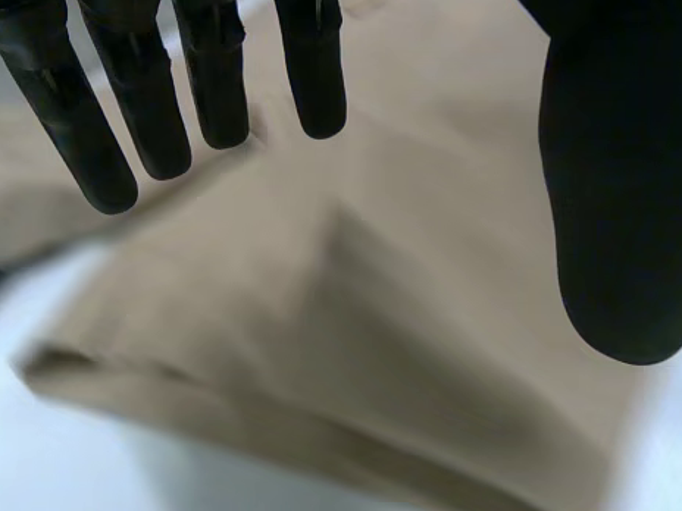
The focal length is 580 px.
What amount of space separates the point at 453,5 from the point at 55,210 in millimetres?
344

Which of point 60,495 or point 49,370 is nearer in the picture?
point 60,495

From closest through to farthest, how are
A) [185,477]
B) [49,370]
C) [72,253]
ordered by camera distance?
[185,477] < [49,370] < [72,253]

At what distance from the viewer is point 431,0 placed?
1.627 feet

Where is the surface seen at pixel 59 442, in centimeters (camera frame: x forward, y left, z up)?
(24.7, 12.6, -8.4)

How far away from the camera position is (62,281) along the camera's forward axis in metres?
0.336

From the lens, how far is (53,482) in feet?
0.766

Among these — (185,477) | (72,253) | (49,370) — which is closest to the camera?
(185,477)

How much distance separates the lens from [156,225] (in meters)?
0.358

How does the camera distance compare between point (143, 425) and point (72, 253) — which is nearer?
point (143, 425)

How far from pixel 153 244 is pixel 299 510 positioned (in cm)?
19.3

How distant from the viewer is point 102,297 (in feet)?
1.037

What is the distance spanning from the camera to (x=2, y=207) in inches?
13.82

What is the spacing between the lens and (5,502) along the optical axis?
0.229 metres

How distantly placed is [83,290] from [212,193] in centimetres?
10.0

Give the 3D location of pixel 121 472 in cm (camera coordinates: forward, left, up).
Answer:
(23.3, 9.3, -9.2)

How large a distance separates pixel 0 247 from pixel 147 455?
195mm

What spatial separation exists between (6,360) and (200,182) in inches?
6.29

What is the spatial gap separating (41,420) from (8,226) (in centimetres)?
15.1

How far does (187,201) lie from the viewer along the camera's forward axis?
0.370 m

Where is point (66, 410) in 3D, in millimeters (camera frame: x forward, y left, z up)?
(261, 129, -73)

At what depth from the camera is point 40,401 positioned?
0.266 metres
